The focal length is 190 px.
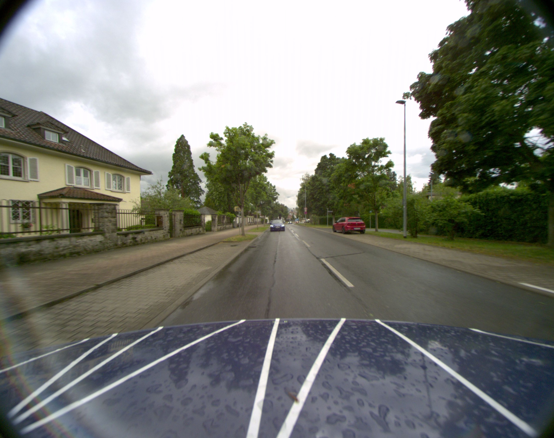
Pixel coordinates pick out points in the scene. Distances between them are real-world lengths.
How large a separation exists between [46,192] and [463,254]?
2376cm

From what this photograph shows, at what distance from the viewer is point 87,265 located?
20.6ft

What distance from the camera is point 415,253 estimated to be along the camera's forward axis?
7.94m

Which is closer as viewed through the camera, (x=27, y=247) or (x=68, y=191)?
(x=27, y=247)

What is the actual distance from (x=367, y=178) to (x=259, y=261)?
45.6 feet

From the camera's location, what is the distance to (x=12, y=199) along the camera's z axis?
1172cm

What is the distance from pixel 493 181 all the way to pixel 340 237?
840cm

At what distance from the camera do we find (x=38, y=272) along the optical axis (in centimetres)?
544

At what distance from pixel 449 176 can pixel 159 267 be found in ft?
37.0

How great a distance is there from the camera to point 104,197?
1541cm

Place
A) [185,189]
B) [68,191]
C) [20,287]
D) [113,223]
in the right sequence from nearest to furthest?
[20,287] → [113,223] → [68,191] → [185,189]

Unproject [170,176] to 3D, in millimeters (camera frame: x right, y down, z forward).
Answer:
(-28884, -11879, 51955)

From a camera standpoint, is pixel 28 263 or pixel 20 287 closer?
pixel 20 287

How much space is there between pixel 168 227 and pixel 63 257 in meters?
6.30

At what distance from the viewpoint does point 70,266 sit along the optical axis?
6180 millimetres

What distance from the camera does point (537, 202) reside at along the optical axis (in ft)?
32.0

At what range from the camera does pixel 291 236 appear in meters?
17.5

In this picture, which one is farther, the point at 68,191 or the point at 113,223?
the point at 68,191

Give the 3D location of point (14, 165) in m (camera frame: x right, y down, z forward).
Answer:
(-16.19, -3.40, 11.95)

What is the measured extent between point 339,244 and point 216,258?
23.0ft

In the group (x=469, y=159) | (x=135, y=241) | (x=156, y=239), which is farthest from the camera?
(x=156, y=239)

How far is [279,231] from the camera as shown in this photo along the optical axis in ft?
81.3

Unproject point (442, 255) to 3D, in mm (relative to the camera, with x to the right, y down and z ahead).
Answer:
(6236, 1306, 7353)
